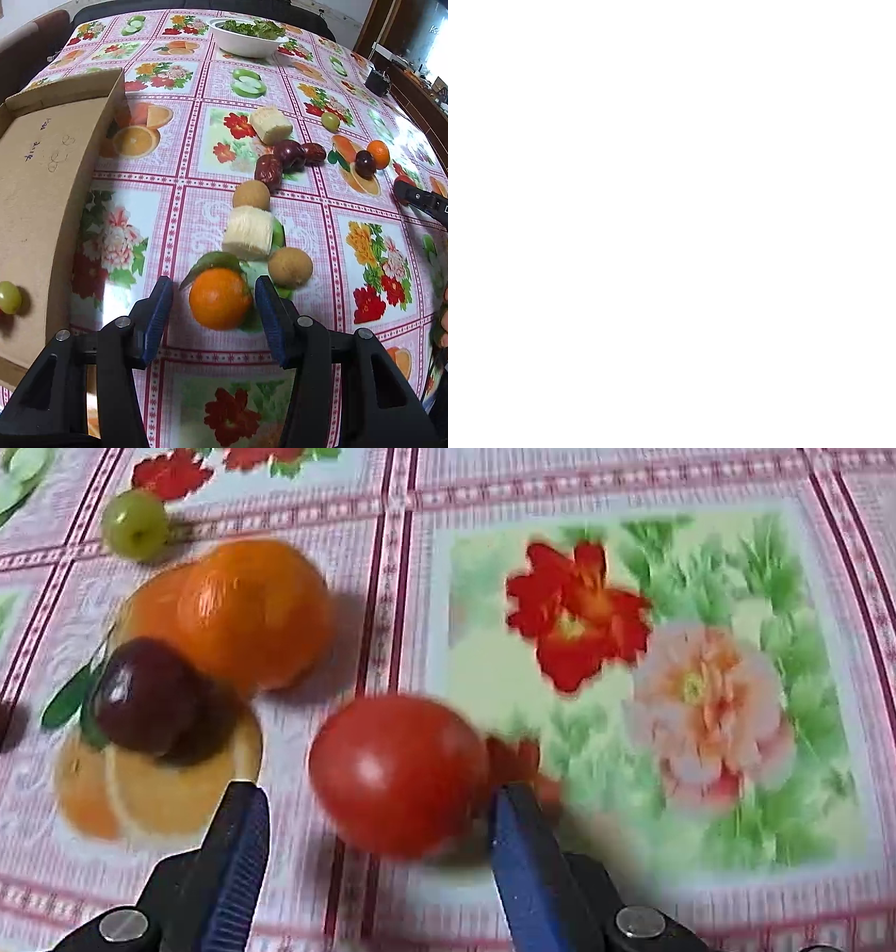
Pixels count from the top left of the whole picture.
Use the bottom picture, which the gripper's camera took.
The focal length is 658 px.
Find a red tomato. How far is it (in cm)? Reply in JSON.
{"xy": [399, 778], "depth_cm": 11.2}
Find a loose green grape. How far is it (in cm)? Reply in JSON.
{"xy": [138, 523], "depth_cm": 19.3}
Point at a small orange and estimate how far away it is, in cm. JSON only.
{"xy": [260, 613], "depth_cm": 14.1}
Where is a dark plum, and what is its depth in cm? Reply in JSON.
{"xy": [148, 693], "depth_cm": 14.8}
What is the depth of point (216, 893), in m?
0.085
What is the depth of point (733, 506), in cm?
15.0
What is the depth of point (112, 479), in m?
0.238
